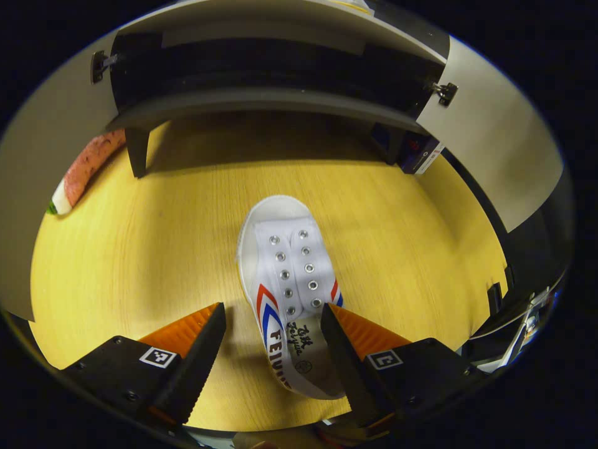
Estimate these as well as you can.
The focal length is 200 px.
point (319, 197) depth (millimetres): 284
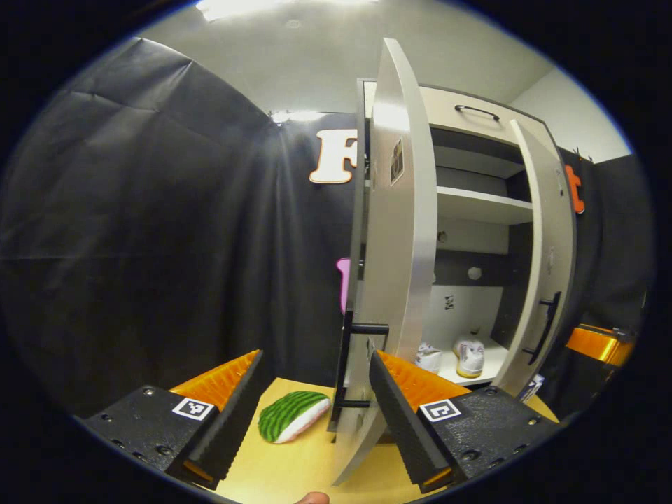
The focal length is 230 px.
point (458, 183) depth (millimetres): 579
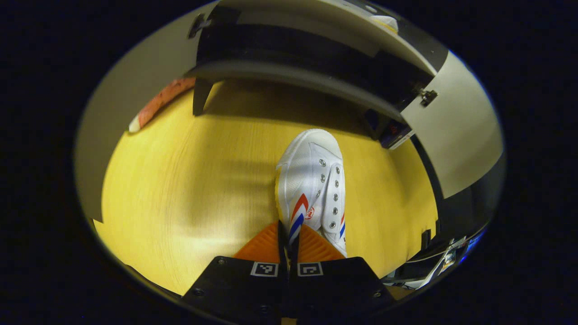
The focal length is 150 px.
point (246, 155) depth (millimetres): 245
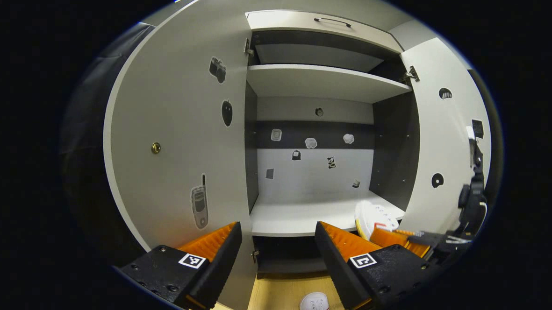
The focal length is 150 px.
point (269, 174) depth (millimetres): 544
